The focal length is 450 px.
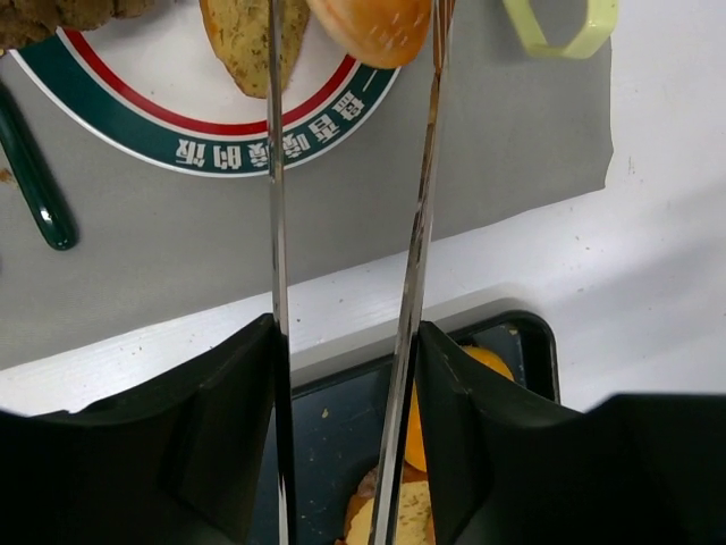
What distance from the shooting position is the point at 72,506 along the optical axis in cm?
5.2

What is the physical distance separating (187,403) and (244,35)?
7.35 inches

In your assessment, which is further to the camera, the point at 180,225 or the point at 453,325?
the point at 453,325

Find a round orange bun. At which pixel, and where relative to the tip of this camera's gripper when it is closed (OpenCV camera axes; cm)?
(370, 24), offset (0.9, -12.6, 4.2)

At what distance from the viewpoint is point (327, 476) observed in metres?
0.33

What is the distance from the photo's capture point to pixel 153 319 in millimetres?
260

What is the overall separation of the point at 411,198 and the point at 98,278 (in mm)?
186

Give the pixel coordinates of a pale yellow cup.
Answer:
[563,40]

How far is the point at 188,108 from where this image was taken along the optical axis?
0.747 feet

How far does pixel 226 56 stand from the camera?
8.00 inches

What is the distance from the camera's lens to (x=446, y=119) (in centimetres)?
27.0

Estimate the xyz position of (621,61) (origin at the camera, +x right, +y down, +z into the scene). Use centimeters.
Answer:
(17.7, -14.7, 30.2)

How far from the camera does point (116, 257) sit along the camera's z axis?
0.24 meters

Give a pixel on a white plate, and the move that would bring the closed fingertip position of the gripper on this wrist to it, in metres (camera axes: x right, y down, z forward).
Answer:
(170, 124), offset (-0.091, -0.094, 0.074)

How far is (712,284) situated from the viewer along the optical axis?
38.9cm

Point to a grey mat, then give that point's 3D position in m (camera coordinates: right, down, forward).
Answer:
(477, 148), at (0.072, -0.081, 0.280)

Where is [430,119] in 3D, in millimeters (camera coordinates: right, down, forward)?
(40, -94, 267)

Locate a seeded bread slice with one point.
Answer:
[244,40]

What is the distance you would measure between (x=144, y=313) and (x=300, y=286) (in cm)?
9.2

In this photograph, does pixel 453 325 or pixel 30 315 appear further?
pixel 453 325

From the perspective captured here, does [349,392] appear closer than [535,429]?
No

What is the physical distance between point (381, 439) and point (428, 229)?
0.16 meters
